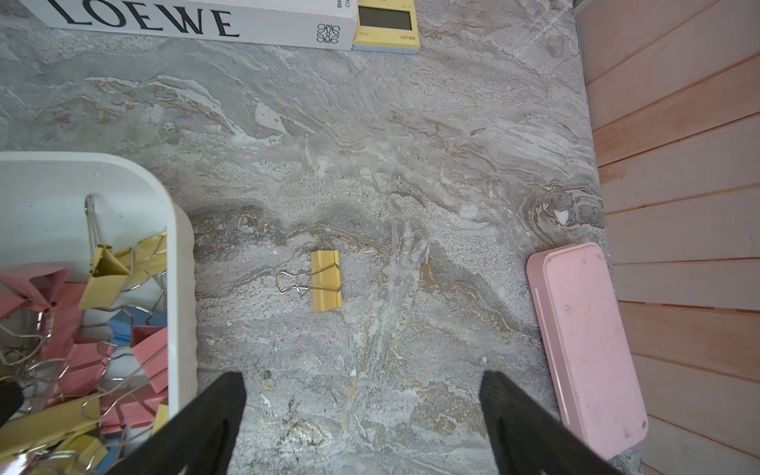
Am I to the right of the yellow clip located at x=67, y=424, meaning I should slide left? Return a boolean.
true
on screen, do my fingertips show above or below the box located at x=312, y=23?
below
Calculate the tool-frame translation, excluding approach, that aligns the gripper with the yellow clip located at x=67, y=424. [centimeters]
left: 20.2 cm, down: 10.0 cm
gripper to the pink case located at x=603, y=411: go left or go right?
right
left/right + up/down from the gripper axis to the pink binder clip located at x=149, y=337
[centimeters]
left: 15.4 cm, down: 5.7 cm
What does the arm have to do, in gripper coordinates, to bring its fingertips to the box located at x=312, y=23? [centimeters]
left: 5.2 cm, up: 14.3 cm, forward: 25.1 cm
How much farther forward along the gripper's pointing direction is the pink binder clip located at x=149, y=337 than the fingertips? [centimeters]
approx. 7.4 cm
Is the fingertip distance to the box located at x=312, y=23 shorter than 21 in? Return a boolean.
true
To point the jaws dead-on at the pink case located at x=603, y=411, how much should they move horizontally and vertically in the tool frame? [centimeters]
right: 25.0 cm, down: 19.2 cm
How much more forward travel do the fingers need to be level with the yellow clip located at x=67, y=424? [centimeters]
approx. 4.3 cm
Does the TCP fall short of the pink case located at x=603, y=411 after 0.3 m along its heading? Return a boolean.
false
